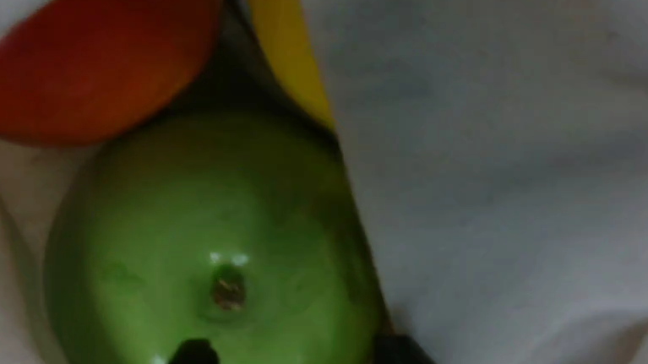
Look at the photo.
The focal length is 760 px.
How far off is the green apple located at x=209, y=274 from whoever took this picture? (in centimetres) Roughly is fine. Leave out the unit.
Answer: 12
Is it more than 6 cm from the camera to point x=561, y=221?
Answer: yes
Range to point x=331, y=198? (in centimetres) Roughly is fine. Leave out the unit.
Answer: 13
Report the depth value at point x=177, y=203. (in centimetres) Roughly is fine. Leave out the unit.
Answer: 12
